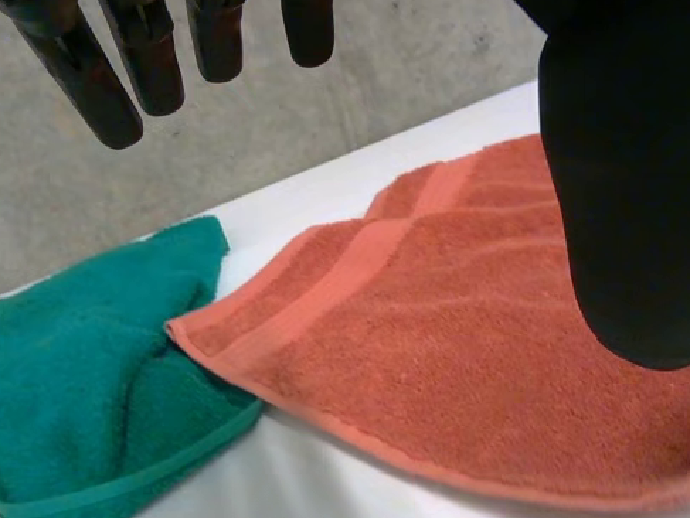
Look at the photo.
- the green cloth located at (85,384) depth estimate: 29.5 cm
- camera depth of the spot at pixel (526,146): 47.5 cm
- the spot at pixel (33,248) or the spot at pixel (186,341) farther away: The spot at pixel (33,248)
